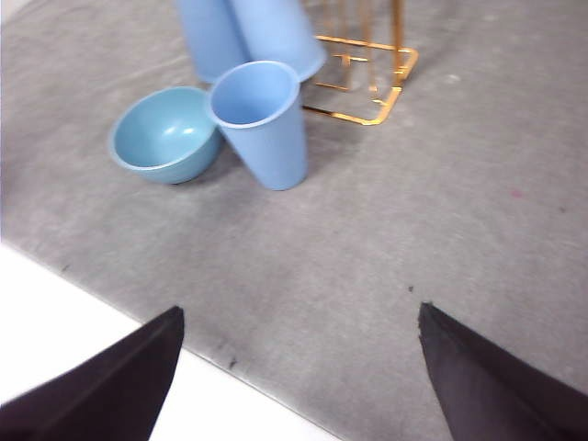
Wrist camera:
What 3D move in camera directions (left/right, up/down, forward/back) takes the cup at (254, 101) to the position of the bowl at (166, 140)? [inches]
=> Left by 4.5in; down by 0.8in; forward by 3.7in
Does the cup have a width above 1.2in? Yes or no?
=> Yes
